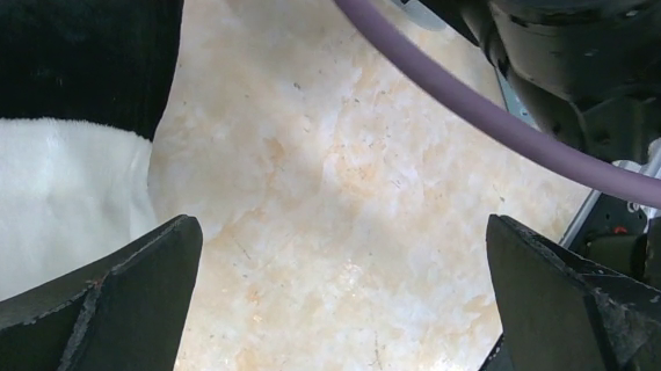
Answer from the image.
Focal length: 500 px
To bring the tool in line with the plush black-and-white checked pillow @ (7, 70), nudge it left.
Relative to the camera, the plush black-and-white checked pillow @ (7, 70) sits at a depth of 19.5 centimeters.
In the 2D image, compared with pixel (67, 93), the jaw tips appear lower.
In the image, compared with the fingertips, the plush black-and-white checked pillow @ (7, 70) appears higher.
